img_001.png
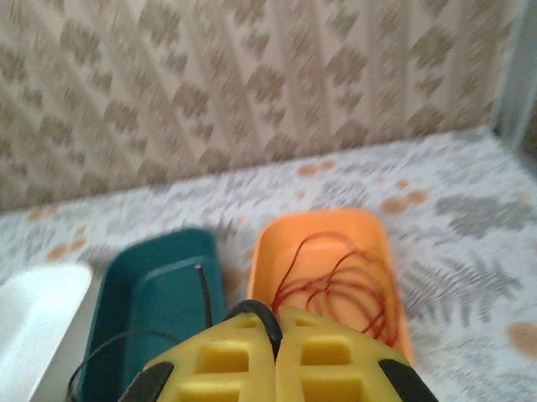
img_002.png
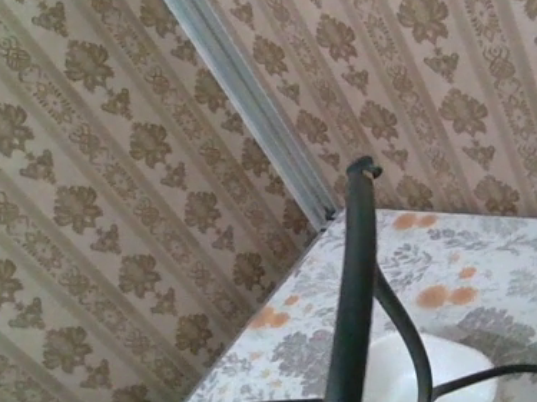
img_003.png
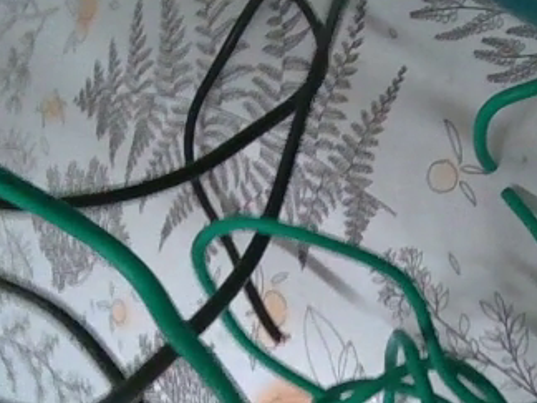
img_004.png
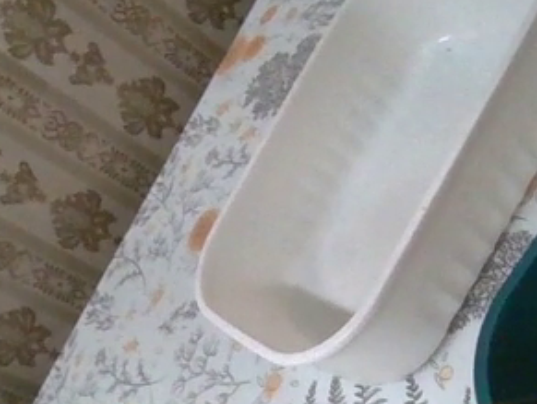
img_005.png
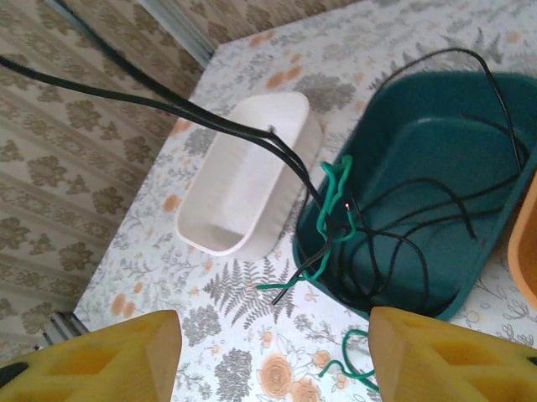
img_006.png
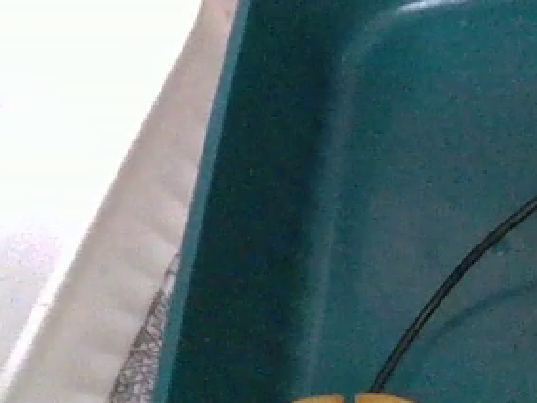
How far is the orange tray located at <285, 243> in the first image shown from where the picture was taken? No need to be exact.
467 millimetres
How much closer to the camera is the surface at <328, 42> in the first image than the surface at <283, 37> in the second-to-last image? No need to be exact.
129 millimetres
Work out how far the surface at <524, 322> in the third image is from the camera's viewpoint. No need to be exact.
136 millimetres
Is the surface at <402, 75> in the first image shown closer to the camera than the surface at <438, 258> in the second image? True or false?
true
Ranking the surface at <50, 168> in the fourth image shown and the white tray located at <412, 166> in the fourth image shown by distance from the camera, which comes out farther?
the surface at <50, 168> in the fourth image shown
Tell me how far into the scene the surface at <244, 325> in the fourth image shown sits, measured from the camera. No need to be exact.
388 millimetres
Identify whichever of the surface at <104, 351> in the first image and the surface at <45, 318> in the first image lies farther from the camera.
the surface at <45, 318> in the first image
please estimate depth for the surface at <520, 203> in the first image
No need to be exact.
464 millimetres
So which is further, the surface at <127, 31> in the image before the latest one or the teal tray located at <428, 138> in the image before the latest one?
the surface at <127, 31> in the image before the latest one
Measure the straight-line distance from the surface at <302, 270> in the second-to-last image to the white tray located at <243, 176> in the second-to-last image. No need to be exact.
256 millimetres
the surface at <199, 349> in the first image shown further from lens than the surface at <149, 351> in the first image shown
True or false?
false
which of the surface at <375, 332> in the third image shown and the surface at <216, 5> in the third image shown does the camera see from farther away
the surface at <216, 5> in the third image shown
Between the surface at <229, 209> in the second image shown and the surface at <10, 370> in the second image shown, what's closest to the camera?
the surface at <10, 370> in the second image shown
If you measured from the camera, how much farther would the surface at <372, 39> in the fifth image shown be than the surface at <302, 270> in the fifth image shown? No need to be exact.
194 millimetres
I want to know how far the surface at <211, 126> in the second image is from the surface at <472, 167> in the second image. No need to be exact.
407 millimetres
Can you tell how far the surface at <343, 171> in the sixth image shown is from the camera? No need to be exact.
288 millimetres
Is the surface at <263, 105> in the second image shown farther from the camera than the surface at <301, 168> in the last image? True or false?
true
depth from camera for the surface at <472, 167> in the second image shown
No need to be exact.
741 millimetres
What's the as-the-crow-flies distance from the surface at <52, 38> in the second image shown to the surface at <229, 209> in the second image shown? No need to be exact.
358 millimetres
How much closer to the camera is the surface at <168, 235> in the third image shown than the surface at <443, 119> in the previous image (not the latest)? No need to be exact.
131 millimetres
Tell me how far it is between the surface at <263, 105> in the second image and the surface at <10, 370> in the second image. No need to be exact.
534 millimetres
